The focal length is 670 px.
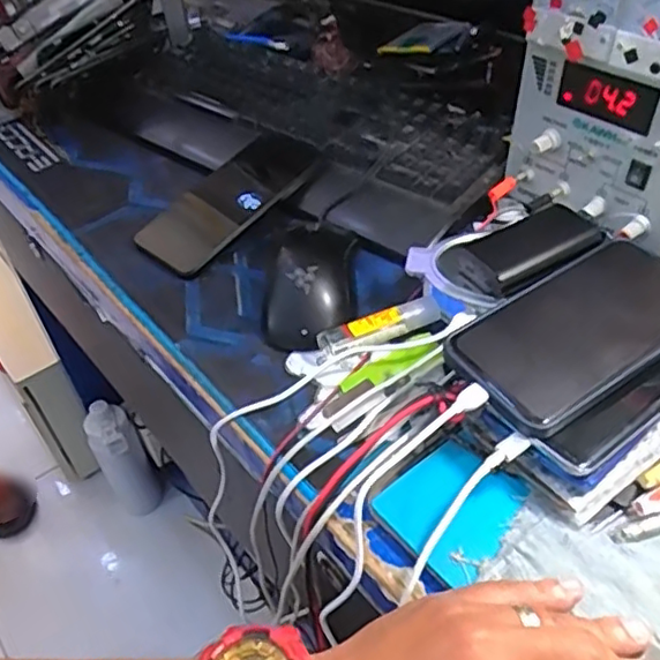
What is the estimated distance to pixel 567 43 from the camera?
0.46 metres

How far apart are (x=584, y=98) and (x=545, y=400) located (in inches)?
9.51

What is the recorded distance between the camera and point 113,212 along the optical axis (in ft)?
2.03

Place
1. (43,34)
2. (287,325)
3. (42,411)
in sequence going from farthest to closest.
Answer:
(42,411)
(43,34)
(287,325)

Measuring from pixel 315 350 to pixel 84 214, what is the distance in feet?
0.96

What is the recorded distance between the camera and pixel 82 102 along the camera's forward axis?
0.76 meters

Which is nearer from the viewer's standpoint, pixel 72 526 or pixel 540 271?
pixel 540 271

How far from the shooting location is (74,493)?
4.514ft

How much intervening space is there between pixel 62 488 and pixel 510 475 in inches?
46.94

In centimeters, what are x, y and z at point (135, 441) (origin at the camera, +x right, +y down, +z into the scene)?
(-34.3, 19.7, 119.2)

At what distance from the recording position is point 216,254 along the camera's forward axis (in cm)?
54.7

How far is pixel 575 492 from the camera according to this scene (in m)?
0.36

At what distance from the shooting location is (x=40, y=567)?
1363 mm

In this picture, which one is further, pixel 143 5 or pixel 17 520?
pixel 17 520

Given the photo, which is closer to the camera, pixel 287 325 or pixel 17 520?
pixel 287 325

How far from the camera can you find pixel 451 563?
1.141 feet

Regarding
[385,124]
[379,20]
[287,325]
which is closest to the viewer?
[287,325]

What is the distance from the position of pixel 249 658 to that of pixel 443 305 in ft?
0.88

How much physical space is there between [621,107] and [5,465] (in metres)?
1.96

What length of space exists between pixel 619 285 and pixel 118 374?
0.87 m

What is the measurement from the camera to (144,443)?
1197 millimetres

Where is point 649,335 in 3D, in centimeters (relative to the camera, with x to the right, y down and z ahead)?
(18.6, 0.3, 39.3)

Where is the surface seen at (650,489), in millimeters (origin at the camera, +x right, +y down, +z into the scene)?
(171, 85, 360)
